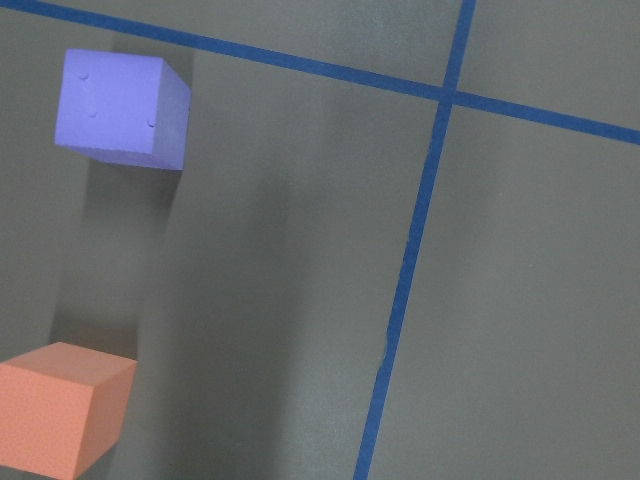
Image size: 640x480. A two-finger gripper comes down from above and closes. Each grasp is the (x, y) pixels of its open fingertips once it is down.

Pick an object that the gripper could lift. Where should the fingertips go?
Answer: [[128, 177], [149, 54]]

